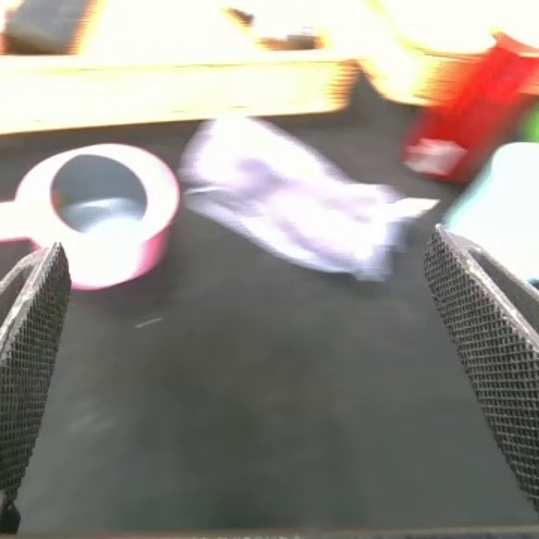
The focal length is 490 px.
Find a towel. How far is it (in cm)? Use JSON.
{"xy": [265, 186], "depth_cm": 38.6}
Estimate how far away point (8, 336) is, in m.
0.091
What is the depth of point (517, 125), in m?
0.519
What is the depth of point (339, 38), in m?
0.462
